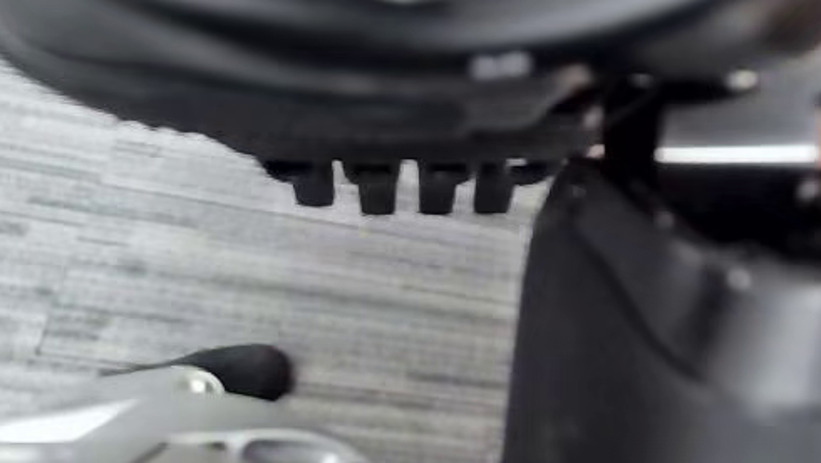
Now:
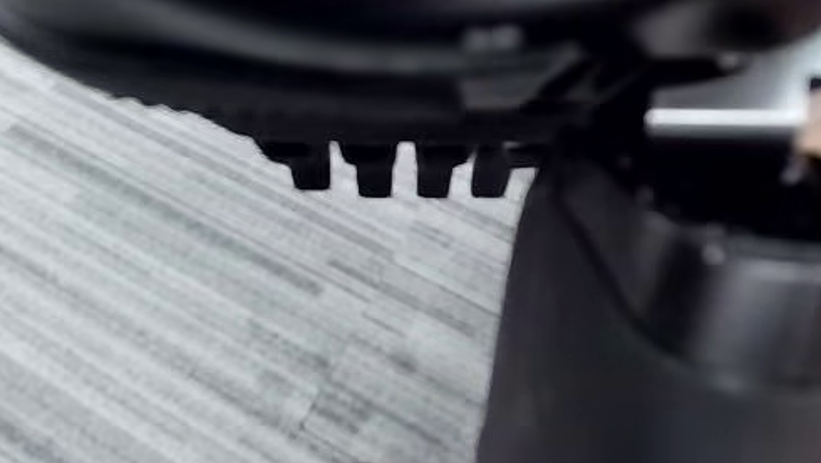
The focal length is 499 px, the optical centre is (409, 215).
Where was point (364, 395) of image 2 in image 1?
[97, 306]
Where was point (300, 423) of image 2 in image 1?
[36, 349]
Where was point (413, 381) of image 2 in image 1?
[145, 280]
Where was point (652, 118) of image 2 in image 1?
moved
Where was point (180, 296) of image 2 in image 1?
out of view
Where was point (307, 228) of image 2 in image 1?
out of view
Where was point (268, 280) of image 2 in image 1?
out of view
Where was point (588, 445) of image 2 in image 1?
on the gripper
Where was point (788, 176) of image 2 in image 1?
on the gripper
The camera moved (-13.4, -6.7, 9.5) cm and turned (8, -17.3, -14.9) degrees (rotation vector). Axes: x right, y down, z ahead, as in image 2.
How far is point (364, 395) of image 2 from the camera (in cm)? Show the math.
Match in image 1: (97, 306)
Lens distortion: small
With the camera's turn undone = (97, 306) rotated by (-8, 17.3, 14.9) degrees = (253, 306)
Parallax in x = 253 - 364 = -111 px
Pixels from centre = 253 - 409 = -156 px
Depth = (focal length · move right - pixels from centre · move ahead) / parallax = (499 · (-13.4) - (-156) · 9.5) / (-111) = (-6686.6 - (-1482)) / (-111) = -5204.6 / (-111) = 46.9 cm
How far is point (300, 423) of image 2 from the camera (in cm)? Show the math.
Match in image 1: (36, 349)
Lens distortion: small
With the camera's turn undone = (36, 349) rotated by (-8, 17.3, 14.9) degrees = (198, 327)
Parallax in x = 198 - 300 = -102 px
Pixels from centre = 198 - 409 = -211 px
Depth = (focal length · move right - pixels from centre · move ahead) / parallax = (499 · (-13.4) - (-211) · 9.5) / (-102) = (-6686.6 - (-2004.5)) / (-102) = -4682.1 / (-102) = 45.9 cm
